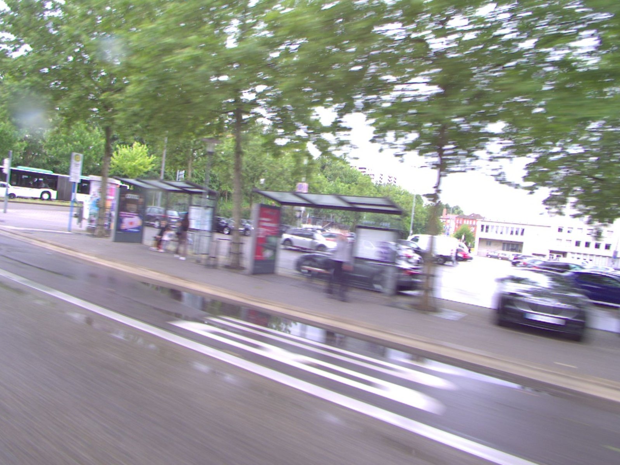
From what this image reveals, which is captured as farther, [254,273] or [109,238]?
[109,238]

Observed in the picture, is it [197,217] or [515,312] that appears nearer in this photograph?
[515,312]

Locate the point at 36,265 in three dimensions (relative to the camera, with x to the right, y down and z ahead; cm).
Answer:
(-687, 79, 951)

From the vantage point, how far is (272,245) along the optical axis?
13.4 m

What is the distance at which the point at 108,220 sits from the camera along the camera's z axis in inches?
789

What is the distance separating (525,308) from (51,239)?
608 inches

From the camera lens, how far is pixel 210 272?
1187 centimetres

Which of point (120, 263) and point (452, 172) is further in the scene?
point (452, 172)

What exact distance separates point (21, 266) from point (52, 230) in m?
10.3

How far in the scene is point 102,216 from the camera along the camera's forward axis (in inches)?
718

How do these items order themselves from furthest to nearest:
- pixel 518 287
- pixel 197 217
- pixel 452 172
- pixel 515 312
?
pixel 197 217 → pixel 452 172 → pixel 518 287 → pixel 515 312

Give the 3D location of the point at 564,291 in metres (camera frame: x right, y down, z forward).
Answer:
(6.11, 1.36, 9.21)

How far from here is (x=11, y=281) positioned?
7242mm

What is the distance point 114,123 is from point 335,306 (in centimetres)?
1295

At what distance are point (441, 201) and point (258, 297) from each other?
5371 millimetres

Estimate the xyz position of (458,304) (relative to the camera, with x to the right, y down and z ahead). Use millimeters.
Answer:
(5013, 2364, 12949)

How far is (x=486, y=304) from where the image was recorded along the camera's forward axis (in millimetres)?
14260

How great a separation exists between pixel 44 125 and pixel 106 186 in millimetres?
3977

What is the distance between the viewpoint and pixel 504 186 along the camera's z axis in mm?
11388

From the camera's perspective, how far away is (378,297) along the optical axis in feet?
39.1

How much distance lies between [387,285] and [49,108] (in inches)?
584

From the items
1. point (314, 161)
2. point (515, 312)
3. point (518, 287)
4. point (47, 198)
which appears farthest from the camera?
point (47, 198)

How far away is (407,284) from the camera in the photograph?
12.7 metres
